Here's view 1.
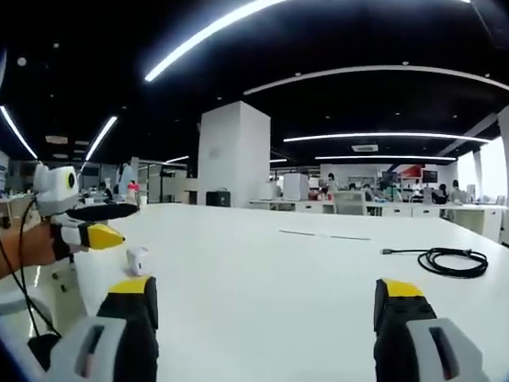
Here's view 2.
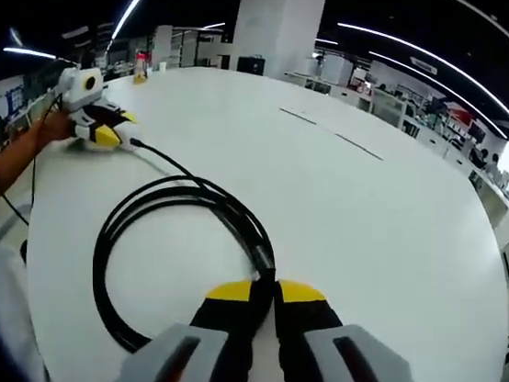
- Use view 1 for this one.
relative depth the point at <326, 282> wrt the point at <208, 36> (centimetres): -134.7
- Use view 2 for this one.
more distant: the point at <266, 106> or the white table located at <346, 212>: point at <266, 106>
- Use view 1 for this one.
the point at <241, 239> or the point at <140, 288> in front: point at <140, 288>
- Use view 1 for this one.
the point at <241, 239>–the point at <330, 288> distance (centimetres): 32.5
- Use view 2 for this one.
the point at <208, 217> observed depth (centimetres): 17.5
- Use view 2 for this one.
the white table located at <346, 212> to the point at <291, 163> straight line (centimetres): 10.6
